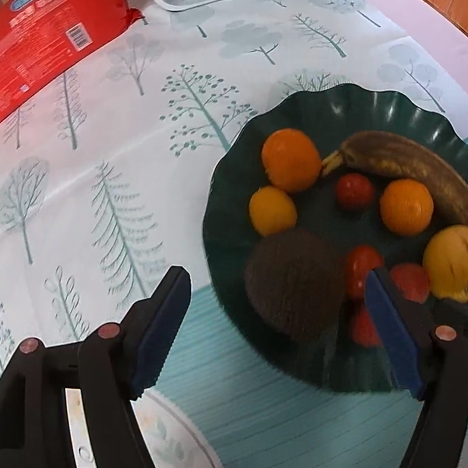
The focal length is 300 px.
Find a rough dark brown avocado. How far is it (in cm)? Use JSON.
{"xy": [293, 287], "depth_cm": 15.7}
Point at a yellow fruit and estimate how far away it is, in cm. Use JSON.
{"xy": [454, 270], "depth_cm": 16.3}
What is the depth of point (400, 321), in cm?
8.0
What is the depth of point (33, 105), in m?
0.286
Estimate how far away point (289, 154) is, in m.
0.200
